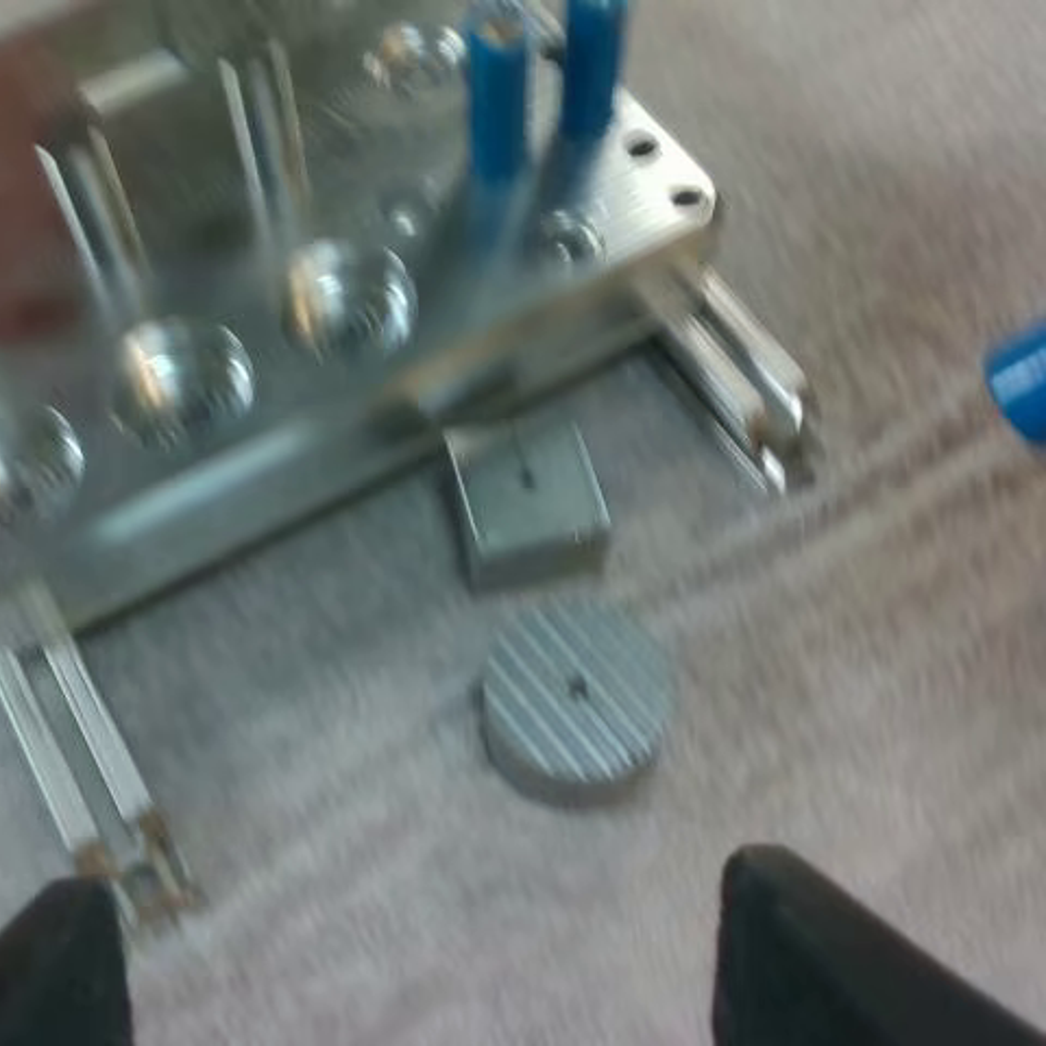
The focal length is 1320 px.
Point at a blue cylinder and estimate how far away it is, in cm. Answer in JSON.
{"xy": [589, 110], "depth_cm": 38.6}
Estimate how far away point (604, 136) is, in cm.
39.4
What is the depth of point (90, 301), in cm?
37.9
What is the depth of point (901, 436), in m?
0.41
